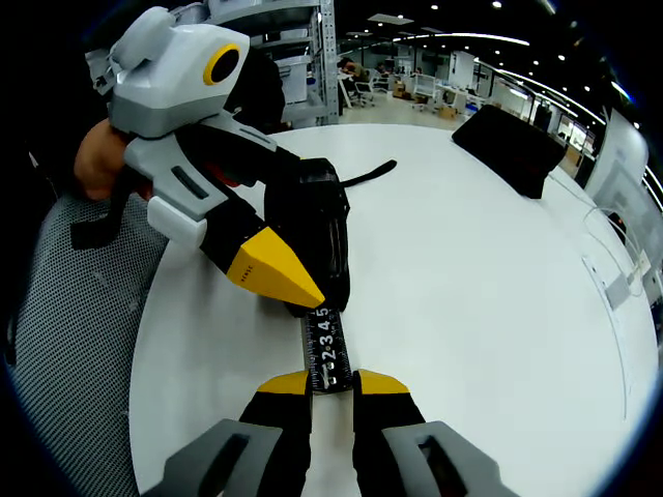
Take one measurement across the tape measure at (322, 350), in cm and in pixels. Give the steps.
Real size ≈ 2.2 cm
Edge pixels: (306, 353), (345, 346)
Size in pixels = √((345 − 306)² + (353 − 346)²) = 40 px
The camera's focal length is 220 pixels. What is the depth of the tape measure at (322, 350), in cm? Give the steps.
Depth = focal length × real size ÷ size in pixels = 220 × 2.2 ÷ 40 = 12.1 cm
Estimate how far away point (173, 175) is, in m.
0.073
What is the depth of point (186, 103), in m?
0.070
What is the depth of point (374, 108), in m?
2.967
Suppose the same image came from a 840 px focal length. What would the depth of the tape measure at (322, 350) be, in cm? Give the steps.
Depth = focal length × real size ÷ size in pixels = 840 × 2.2 ÷ 40 = 46.2 cm
